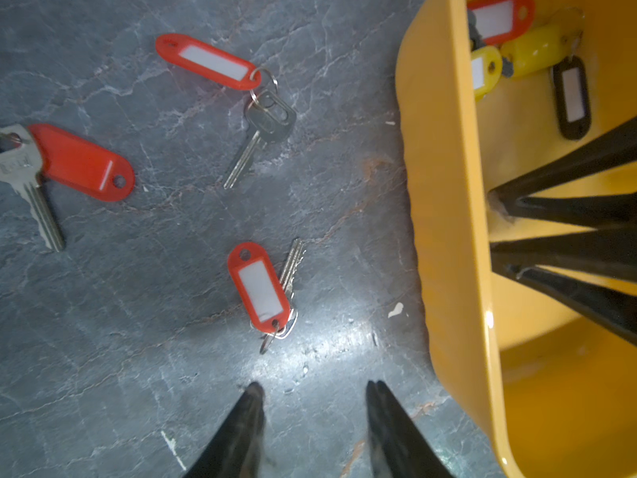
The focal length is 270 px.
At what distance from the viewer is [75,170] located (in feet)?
0.406

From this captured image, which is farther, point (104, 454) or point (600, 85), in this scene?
point (600, 85)

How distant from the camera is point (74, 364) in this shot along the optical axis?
13.2 cm

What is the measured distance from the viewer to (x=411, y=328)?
0.557ft

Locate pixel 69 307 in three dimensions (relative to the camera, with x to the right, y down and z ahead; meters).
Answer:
(-0.123, 0.032, 0.129)

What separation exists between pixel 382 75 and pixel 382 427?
159mm

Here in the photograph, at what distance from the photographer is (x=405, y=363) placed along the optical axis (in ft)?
0.560

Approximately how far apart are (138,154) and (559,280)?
0.211 meters

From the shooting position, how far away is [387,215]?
16.1 cm

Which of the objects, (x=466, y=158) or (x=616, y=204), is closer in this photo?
(x=466, y=158)

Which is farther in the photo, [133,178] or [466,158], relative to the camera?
[133,178]

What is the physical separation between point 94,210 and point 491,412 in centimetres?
20.2

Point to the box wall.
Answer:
[452, 207]

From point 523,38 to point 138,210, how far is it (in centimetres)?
23.3

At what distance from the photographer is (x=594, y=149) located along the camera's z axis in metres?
0.118

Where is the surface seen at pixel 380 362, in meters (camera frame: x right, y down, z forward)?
(0.038, 0.072, 0.167)

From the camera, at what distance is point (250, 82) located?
0.418 ft

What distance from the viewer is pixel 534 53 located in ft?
0.525
